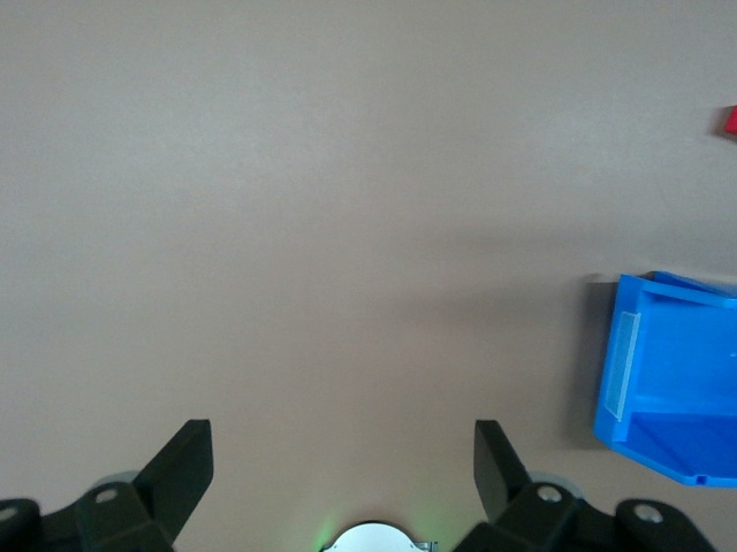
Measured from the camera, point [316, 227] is 603 mm away.
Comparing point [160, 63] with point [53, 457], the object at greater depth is point [53, 457].
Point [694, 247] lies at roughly 608 mm from the camera.
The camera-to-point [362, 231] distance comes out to 604 mm.
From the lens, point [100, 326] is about 630 mm away.
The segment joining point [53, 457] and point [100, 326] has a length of 229 mm.
